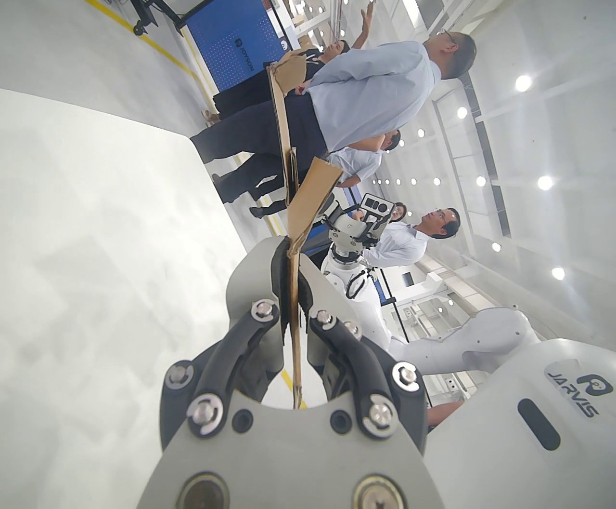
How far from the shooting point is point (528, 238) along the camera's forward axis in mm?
3481

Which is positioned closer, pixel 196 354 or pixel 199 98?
pixel 196 354

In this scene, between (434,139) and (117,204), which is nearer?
(117,204)

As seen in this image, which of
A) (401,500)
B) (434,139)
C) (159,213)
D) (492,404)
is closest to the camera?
(401,500)

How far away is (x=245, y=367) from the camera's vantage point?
0.08 m

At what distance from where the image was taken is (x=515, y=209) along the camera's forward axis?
11.543 feet

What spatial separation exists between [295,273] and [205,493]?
88mm

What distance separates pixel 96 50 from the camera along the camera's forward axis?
3.973 feet

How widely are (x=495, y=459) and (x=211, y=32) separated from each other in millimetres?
3956

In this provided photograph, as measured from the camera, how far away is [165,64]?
2014 mm

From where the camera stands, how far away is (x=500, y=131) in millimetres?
3199

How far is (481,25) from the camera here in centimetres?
267.2

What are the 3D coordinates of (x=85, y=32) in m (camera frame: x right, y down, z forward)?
(-1.221, -1.325, 1.159)

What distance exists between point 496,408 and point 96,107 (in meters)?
1.82

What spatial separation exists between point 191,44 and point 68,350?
3.90m

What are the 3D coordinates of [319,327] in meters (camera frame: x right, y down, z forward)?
(0.009, 0.025, 0.084)

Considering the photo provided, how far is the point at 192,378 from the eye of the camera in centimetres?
6.7

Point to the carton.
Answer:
[293,232]
